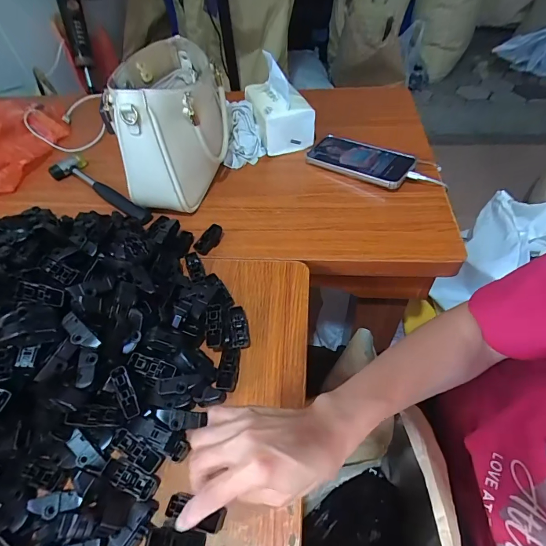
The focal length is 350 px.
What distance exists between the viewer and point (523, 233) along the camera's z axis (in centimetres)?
55.8

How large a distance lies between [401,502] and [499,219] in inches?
19.98

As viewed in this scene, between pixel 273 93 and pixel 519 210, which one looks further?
pixel 519 210

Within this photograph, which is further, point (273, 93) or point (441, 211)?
point (273, 93)

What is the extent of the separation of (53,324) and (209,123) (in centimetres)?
33.0

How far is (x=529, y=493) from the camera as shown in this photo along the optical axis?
0.957 ft

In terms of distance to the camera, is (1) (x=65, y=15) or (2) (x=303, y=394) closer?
(2) (x=303, y=394)

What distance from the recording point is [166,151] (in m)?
0.45

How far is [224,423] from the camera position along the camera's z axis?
28.5 cm

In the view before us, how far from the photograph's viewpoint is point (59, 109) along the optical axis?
748 mm

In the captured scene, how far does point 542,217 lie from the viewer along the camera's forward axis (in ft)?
2.25

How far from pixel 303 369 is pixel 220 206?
288 mm

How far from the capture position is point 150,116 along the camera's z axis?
0.42 metres

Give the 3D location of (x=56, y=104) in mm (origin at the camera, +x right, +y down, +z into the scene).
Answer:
(-472, -368, 758)

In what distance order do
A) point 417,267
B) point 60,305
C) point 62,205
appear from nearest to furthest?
point 60,305 → point 417,267 → point 62,205

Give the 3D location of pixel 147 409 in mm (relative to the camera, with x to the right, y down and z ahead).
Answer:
(-121, 132, 335)

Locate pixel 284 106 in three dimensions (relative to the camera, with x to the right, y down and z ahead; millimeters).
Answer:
(19, -269, 561)

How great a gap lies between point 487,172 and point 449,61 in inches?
29.49

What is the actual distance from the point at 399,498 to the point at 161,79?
2.514 ft

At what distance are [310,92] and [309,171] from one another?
0.915 ft

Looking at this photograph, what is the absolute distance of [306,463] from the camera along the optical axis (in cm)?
25.3

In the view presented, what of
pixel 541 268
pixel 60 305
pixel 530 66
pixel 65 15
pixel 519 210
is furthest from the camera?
pixel 530 66

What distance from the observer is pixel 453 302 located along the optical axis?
26.46 inches
